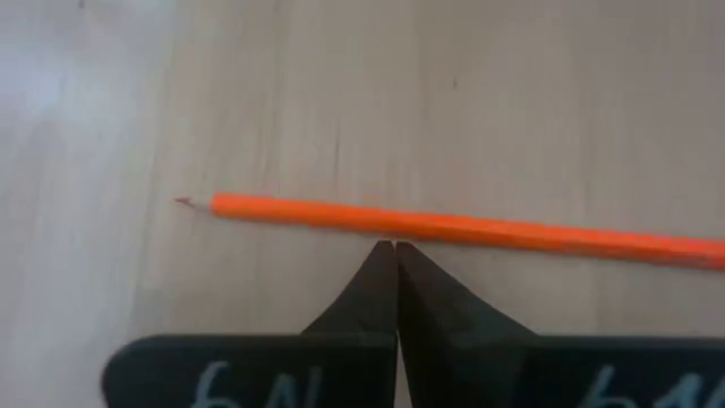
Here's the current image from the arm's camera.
[request] I want to know how far the spot at [211, 159] is from the camera. Measure in meters.
[reply] 0.117 m.
[request] Tell me the distance between the camera and the spot at [342, 88]. Measure in meters.
[reply] 0.115 m.
[request] Depth reading at the spot at [273, 28], in meters?
[reply] 0.124 m.
[request] Depth of the spot at [380, 224] from the viewer, in meters?
[reply] 0.102 m.
